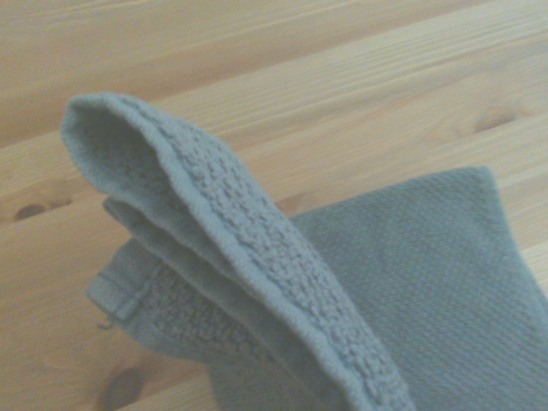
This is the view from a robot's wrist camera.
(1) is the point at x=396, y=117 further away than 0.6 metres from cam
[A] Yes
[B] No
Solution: [B] No
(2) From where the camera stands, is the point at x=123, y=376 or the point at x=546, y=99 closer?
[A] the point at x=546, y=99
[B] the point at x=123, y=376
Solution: [B] the point at x=123, y=376
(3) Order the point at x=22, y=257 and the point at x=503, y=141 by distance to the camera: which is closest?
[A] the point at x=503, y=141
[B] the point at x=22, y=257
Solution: [B] the point at x=22, y=257
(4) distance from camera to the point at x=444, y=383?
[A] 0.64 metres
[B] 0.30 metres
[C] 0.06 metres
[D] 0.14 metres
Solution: [B] 0.30 metres
